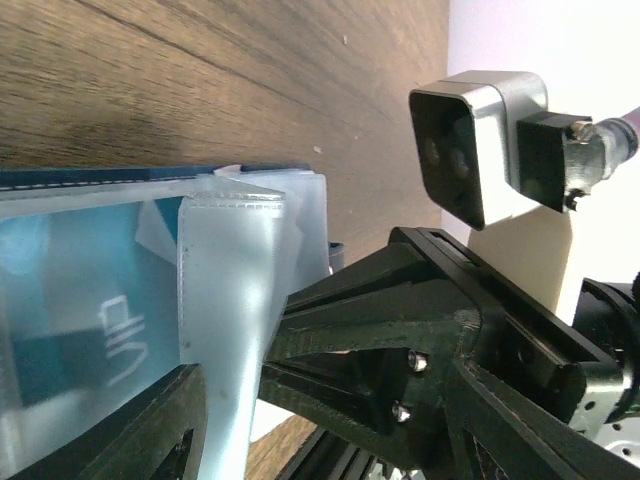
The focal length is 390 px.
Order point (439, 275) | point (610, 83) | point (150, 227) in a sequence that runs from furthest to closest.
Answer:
point (610, 83) > point (439, 275) > point (150, 227)

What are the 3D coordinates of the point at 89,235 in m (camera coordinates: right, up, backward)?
(-0.053, 0.002, -0.087)

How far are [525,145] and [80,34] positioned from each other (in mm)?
113

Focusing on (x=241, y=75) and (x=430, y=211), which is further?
(x=430, y=211)

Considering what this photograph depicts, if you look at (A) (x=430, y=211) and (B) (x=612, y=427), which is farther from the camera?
(A) (x=430, y=211)

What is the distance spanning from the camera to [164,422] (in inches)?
2.82

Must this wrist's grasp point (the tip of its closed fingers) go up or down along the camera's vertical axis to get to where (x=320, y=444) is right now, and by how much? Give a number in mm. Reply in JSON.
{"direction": "down", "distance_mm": 89}

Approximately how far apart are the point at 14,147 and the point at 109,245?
27 mm

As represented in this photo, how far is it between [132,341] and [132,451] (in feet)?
0.140

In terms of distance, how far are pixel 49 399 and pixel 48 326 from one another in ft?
0.051

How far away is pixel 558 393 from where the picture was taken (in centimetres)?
10.2

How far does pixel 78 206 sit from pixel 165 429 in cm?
5.1

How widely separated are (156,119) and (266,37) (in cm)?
7.2

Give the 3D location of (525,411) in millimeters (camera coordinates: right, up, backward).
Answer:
(34, -28, -65)

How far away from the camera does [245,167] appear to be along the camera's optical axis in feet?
0.492

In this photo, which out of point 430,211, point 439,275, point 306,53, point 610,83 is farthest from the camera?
point 610,83

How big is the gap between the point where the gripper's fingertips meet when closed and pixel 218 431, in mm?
34

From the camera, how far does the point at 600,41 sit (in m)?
0.569

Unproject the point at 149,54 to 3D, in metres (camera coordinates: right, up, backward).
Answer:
(-0.048, 0.052, -0.107)

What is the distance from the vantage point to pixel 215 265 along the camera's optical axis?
93 millimetres

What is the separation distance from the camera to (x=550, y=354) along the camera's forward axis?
0.106m

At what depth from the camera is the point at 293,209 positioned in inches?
5.80

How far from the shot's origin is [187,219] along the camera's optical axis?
0.295 ft

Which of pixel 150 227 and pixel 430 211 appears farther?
pixel 430 211

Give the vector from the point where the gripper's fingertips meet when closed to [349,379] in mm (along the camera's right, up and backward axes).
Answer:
(9, -15, -48)

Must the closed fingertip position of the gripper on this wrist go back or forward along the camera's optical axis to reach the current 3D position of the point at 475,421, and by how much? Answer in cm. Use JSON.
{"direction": "back", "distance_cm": 1.9}

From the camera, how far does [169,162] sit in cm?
11.6
